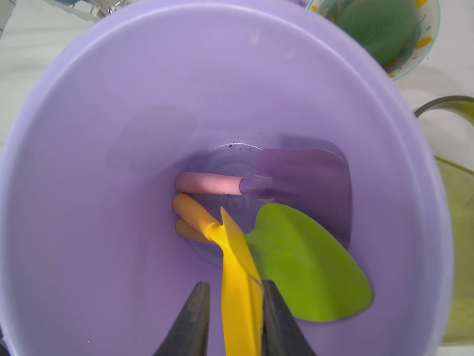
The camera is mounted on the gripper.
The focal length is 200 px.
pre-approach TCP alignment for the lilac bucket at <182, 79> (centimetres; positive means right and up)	-4, 8
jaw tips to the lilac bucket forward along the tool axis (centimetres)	9
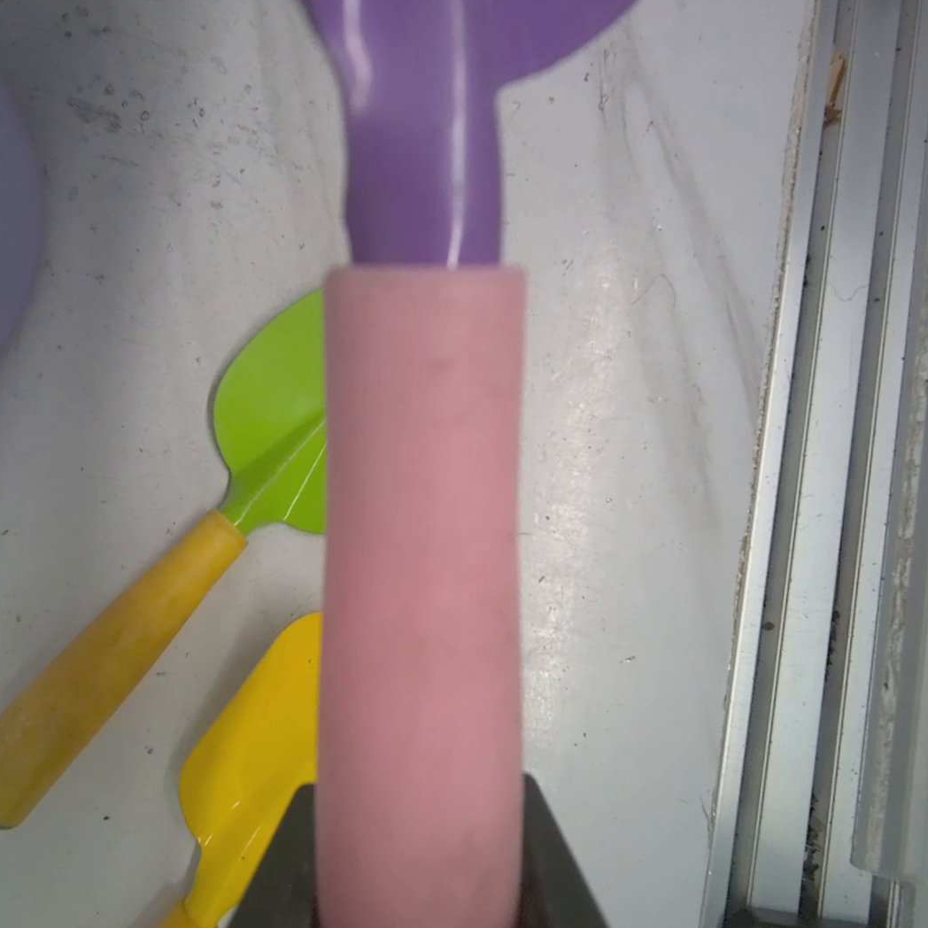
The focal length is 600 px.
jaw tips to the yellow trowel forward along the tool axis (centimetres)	7
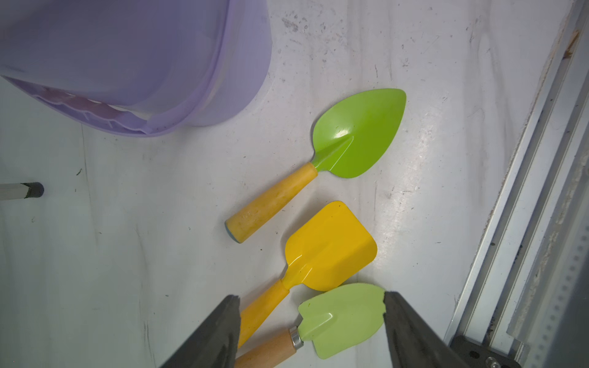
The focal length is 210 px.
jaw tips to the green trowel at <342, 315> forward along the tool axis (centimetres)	8
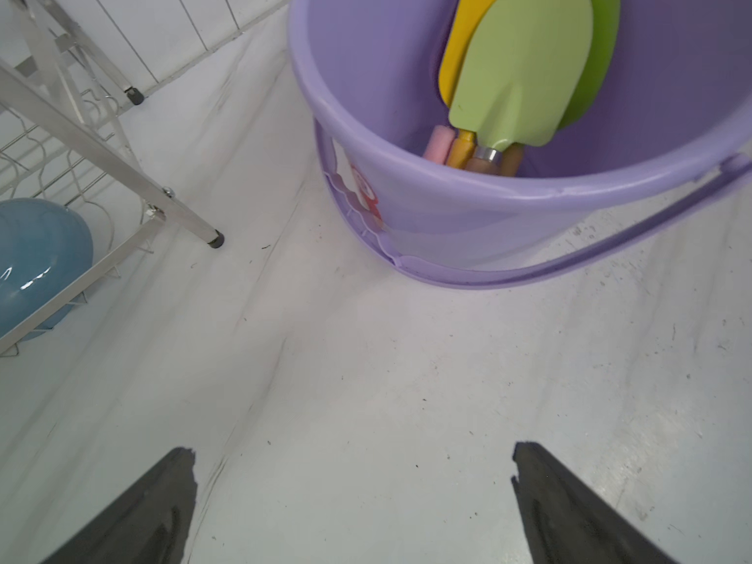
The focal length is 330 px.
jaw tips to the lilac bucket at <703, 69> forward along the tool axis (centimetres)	10
